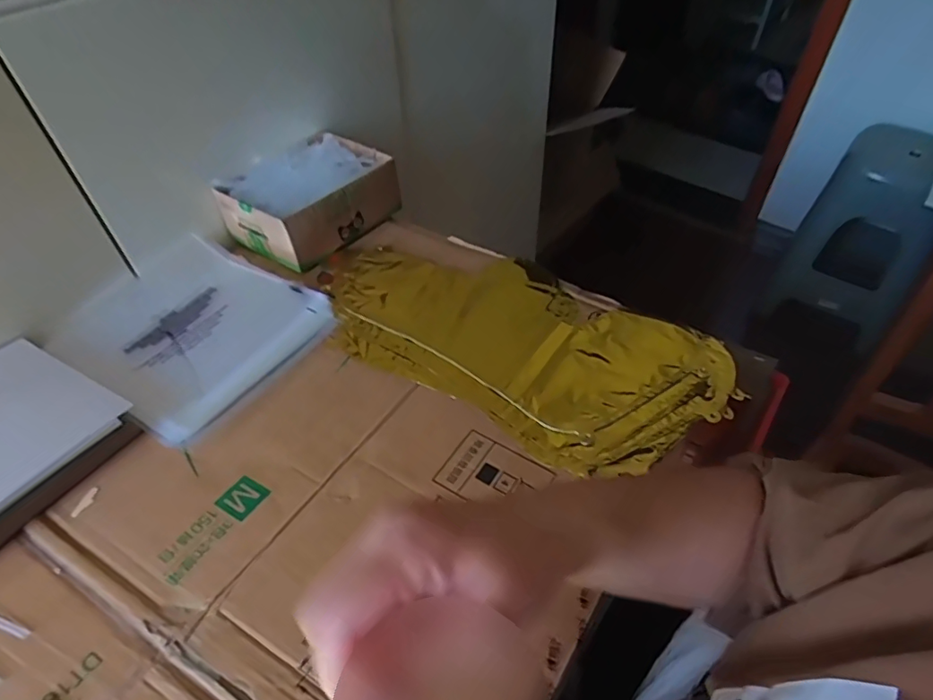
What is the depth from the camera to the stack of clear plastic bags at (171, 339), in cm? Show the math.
Edge pixels: (147, 428), (322, 292)
True size across the line of sight ≈ 23.7 cm
Apparent size = √((322 − 147)² + (428 − 292)²) = 222 px
Focal length ≈ 550 px
Depth = focal length × true size / apparent size = 550 × 23.7 / 222 = 58.7 cm
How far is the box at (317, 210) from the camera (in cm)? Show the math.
Edge pixels: (229, 234), (393, 158)
True size across the line of sight ≈ 22.3 cm
Apparent size = √((393 − 229)² + (234 − 158)²) = 181 px
Depth = focal length × true size / apparent size = 550 × 22.3 / 181 = 67.8 cm
